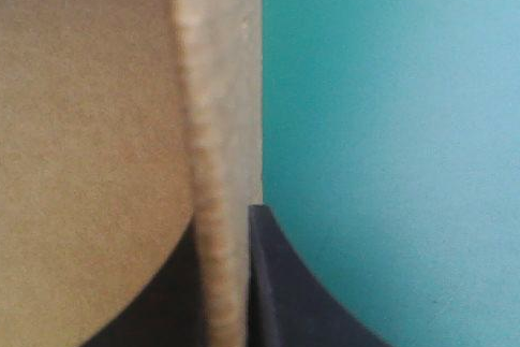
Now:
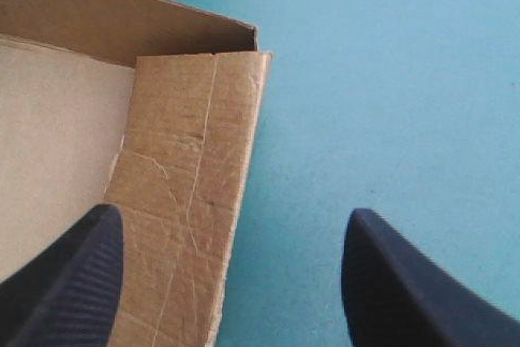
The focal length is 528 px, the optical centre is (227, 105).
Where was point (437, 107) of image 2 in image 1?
[508, 218]
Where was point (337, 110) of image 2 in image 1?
[403, 216]
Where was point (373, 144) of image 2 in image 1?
[439, 252]
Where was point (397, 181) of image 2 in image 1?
[464, 290]
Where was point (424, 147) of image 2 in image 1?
[493, 258]
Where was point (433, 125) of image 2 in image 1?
[503, 236]
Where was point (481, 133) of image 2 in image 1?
out of view
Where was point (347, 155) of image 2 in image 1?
[413, 260]
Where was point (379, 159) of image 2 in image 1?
[445, 267]
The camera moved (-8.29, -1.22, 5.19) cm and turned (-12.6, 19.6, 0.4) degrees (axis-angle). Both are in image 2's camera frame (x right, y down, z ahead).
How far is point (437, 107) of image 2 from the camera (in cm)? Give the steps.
Same point in image 1: (508, 218)
Lens distortion: small
With the camera's turn undone = (508, 218) rotated by (12.6, -19.6, -0.4) degrees = (302, 92)
Parallax in x = 302 - 437 = -135 px
Pixels from centre = 302 - 227 = 75 px
Depth = (focal length × move right - pixels from centre × move ahead) / parallax = (528 × (-8.29) - 75 × 5.19) / (-135) = (-4377.12 - 389.25) / (-135) = -4766.37 / (-135) = 35.3 cm
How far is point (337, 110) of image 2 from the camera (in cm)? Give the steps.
Same point in image 1: (403, 216)
Lens distortion: small
With the camera's turn undone = (403, 216) rotated by (12.6, -19.6, -0.4) degrees = (214, 94)
Parallax in x = 214 - 337 = -123 px
Pixels from centre = 214 - 227 = -13 px
Depth = (focal length × move right - pixels from centre × move ahead) / parallax = (528 × (-8.29) - (-13) × 5.19) / (-123) = (-4377.12 - (-67.47)) / (-123) = -4309.65 / (-123) = 35.0 cm
